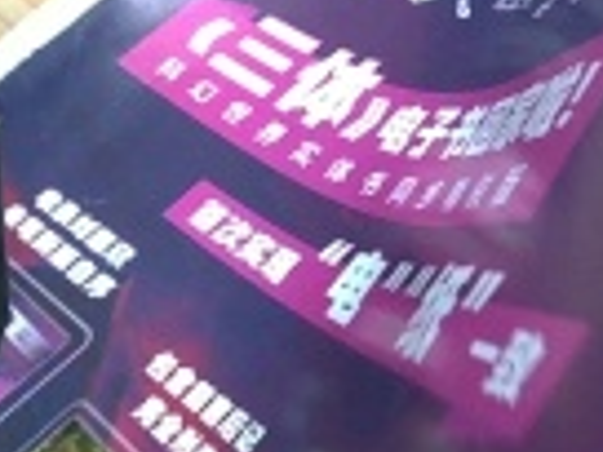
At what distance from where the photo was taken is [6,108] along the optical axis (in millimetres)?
194

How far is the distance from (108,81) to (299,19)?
41mm

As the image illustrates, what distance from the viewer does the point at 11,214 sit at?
0.181 m

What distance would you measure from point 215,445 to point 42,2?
14.4 cm

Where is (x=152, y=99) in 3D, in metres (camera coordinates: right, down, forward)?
(-0.030, -0.025, 0.187)

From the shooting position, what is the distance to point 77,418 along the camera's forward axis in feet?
0.518

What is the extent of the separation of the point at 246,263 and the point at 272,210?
0.011 m

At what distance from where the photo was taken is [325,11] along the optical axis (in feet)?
0.618

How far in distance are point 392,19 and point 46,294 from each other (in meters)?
0.082

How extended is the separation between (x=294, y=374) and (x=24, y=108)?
83 millimetres

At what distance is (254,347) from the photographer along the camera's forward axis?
0.517ft

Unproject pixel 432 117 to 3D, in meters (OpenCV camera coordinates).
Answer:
(0.022, -0.019, 0.168)

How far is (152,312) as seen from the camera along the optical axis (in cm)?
16.4

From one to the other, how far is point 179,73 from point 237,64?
0.012 metres

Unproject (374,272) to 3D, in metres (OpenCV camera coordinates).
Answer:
(0.011, 0.007, 0.157)

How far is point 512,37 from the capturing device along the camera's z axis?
167mm

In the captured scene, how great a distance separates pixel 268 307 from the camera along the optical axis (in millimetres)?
160

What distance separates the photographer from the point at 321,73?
18.1 centimetres
